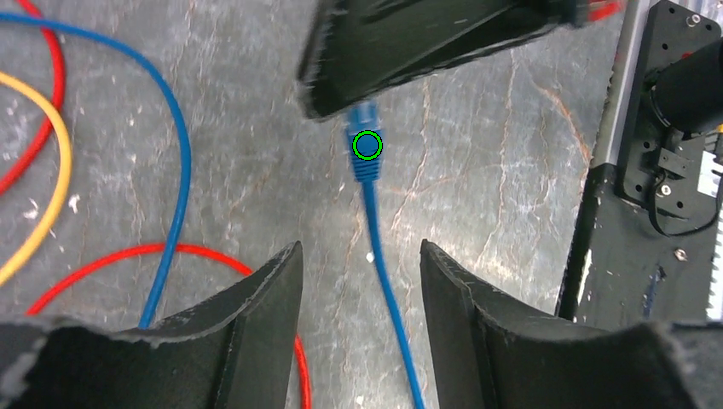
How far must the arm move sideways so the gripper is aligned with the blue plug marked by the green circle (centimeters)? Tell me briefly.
Maybe 0.2 cm right.

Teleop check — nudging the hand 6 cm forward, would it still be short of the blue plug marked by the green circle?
no

